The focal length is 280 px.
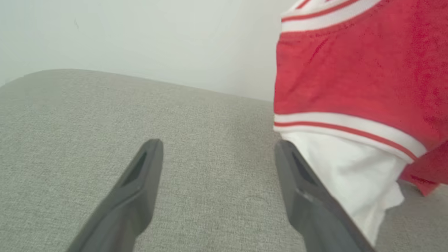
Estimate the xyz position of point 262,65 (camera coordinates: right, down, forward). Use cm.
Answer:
(8.4, -13.2, 63.3)

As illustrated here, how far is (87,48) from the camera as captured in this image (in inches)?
24.30

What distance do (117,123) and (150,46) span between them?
1.122 ft

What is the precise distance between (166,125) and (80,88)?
16.1cm

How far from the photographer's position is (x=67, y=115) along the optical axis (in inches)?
12.72

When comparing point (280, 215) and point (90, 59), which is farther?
point (90, 59)

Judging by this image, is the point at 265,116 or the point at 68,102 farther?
the point at 265,116

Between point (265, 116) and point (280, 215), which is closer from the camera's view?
point (280, 215)

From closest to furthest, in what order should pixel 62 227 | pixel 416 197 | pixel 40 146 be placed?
pixel 62 227 < pixel 40 146 < pixel 416 197

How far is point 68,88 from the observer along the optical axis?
1.266 feet

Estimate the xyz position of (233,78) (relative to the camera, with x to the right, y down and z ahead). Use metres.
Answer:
(0.020, -0.108, 0.646)

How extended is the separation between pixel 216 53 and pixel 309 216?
0.574 m

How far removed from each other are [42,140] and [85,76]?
0.660 ft

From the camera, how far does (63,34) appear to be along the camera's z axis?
60.4cm

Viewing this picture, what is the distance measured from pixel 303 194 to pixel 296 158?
0.020 metres

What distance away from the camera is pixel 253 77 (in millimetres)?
644

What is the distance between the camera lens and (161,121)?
1.118 feet

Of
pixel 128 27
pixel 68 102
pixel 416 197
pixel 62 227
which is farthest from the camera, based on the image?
pixel 128 27

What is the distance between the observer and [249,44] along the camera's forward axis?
61.1 centimetres

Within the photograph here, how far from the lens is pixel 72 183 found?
0.765 ft

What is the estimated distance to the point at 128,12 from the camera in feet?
1.917

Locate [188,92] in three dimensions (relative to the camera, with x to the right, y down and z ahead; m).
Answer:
(-0.057, -0.051, 0.440)

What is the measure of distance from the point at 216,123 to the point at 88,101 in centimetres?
17.0
